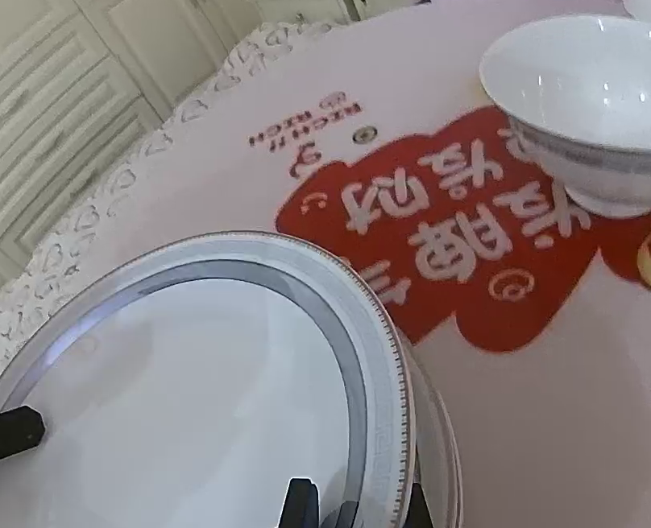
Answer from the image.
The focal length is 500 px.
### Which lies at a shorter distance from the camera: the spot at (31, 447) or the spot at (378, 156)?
spot at (31, 447)

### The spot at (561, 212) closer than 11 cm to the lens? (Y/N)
N

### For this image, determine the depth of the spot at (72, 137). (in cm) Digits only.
153.5

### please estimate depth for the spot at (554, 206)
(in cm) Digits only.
22.3

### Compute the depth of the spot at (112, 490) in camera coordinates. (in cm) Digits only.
15.2

